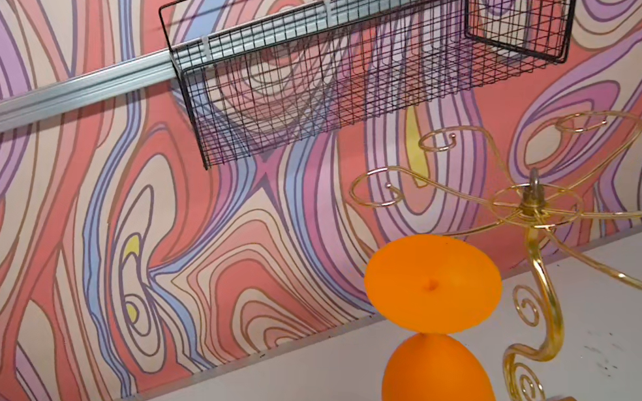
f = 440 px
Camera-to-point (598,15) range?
Around 28.5 inches

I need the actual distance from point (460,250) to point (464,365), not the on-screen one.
Around 4.2 inches

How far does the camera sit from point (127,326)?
Around 24.7 inches

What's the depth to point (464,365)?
Around 14.4 inches

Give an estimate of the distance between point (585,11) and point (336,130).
Around 14.6 inches

